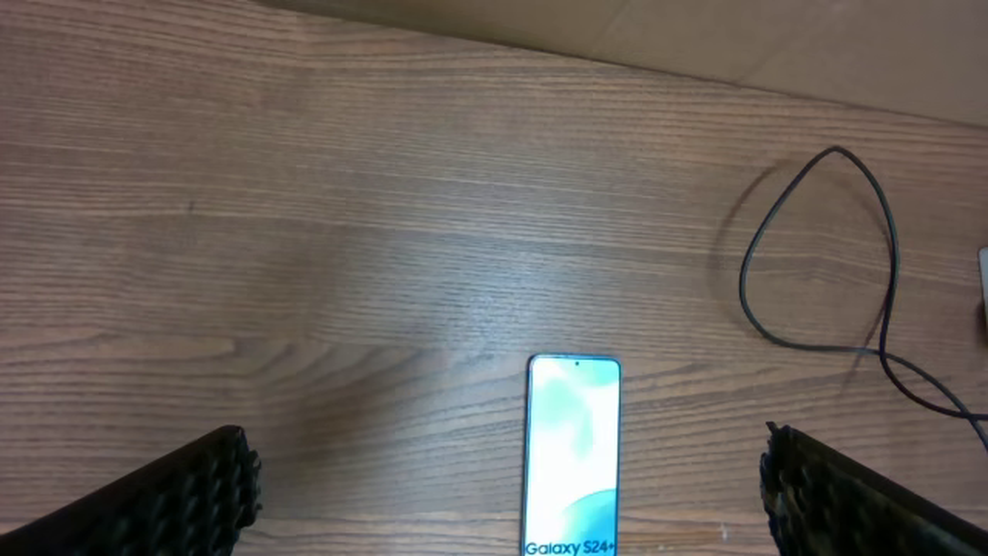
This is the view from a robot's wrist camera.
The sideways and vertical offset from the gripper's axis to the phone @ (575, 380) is 6.2 centimeters right and 17.2 centimeters down.
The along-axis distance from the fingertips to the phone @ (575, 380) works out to 24.7 centimeters.
